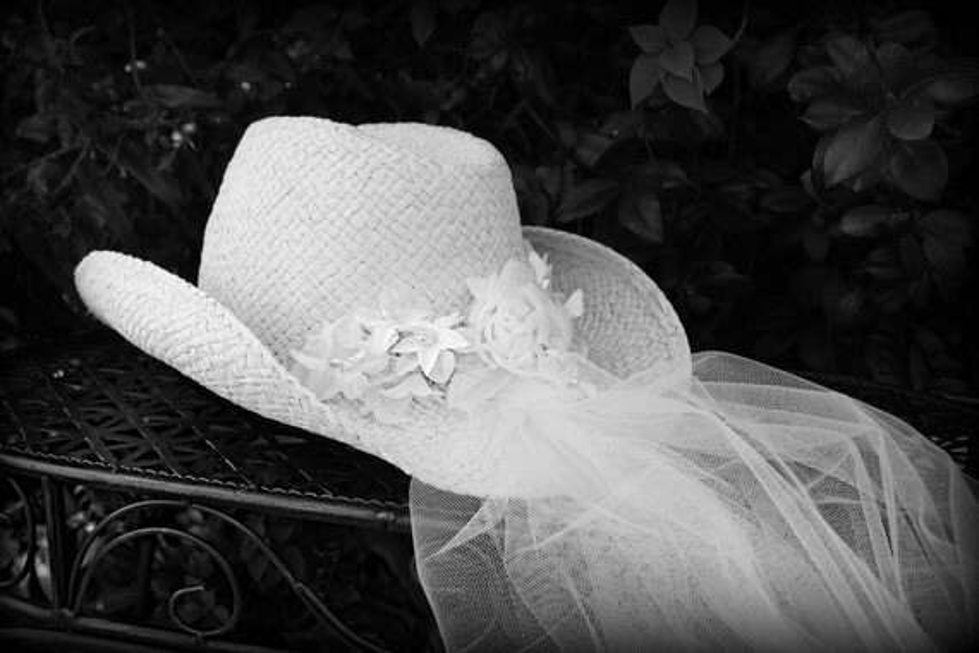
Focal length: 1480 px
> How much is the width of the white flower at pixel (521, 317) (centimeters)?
6 cm or so.
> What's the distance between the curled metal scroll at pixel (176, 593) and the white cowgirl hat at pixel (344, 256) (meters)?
It's about 0.21 m.
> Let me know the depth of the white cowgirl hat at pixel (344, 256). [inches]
32 in from the camera.
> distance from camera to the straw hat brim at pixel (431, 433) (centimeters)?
Estimated at 79 cm.
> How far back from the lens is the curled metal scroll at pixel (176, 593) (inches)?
Around 32 in.
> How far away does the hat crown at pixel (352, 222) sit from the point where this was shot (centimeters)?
Somewhere near 82 cm.
